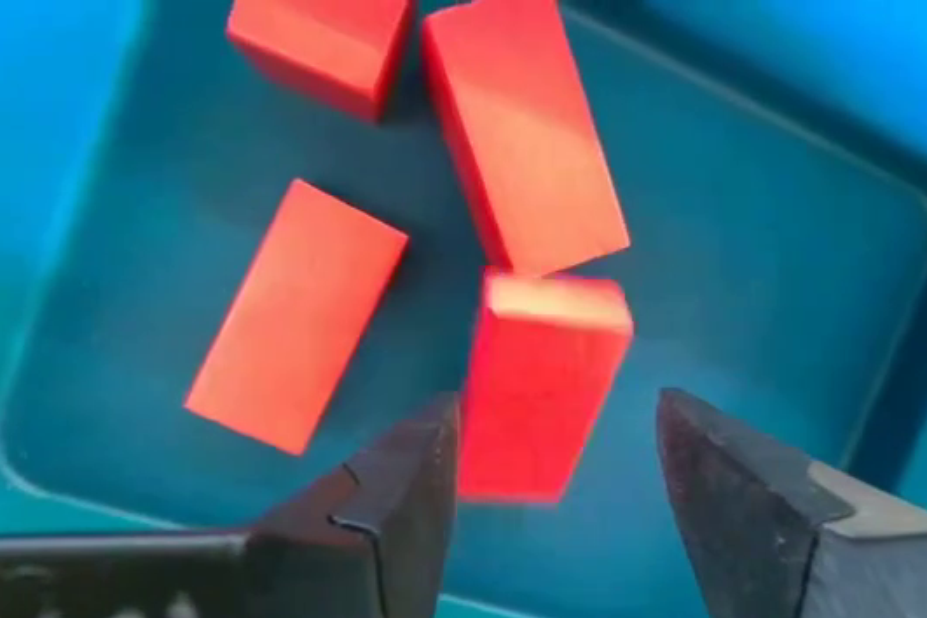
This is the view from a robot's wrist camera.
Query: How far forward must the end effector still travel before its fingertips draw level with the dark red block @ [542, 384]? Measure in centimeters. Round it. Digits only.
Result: 1
